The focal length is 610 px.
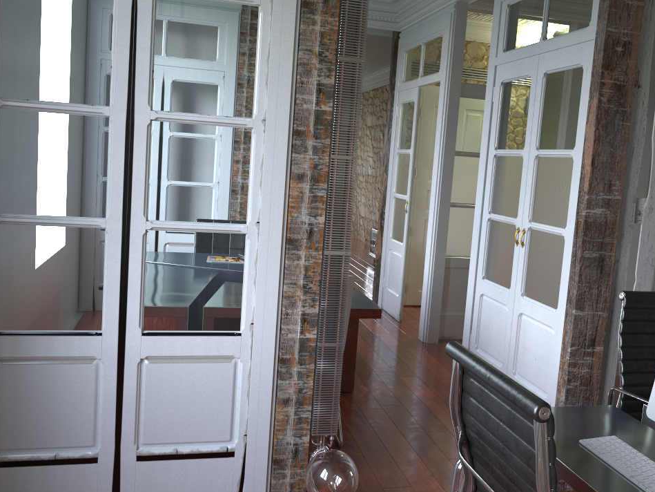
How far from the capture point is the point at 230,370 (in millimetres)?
2596

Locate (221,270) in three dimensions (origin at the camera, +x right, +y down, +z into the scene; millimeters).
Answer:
(-435, 100, 2525)

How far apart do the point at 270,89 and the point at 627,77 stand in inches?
62.0

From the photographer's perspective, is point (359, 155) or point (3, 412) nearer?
point (3, 412)

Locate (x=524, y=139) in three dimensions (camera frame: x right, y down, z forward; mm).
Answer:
(1219, -661, 3760)

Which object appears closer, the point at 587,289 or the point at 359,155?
the point at 587,289

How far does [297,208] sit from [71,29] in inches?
43.0

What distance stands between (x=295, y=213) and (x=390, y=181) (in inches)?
145

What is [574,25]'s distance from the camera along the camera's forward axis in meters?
3.29

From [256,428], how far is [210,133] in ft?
4.12

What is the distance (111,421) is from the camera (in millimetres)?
2504

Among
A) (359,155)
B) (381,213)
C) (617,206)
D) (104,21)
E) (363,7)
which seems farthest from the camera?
(359,155)

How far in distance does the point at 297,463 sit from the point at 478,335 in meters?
2.00

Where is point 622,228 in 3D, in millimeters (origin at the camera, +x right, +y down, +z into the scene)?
(1364, -82, 2826)

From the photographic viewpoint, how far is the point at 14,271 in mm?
2347

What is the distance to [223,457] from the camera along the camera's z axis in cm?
264

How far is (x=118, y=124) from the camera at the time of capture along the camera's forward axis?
2.33 metres

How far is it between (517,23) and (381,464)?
2798 millimetres

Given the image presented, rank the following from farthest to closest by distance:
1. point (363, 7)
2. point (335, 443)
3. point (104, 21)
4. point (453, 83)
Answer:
point (453, 83) → point (335, 443) → point (363, 7) → point (104, 21)

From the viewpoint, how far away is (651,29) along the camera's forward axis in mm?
2704

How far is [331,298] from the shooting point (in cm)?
260

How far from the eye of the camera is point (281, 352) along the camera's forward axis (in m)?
2.60

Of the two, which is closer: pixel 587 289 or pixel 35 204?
pixel 35 204
